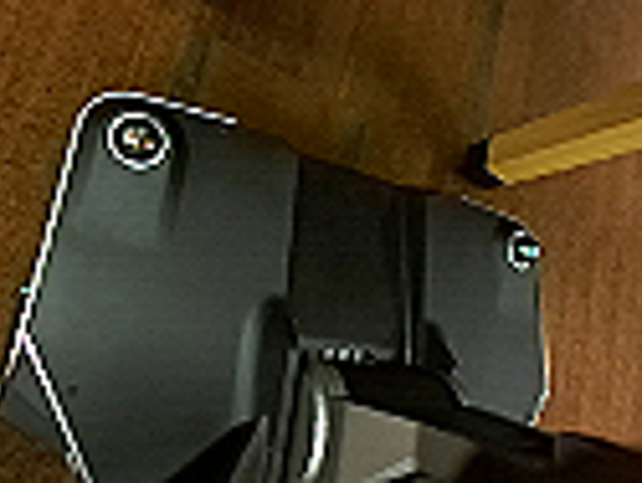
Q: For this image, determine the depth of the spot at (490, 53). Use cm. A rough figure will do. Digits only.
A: 114
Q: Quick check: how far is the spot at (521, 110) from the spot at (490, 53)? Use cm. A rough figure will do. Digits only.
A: 16
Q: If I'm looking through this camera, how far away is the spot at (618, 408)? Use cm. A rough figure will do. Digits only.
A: 127
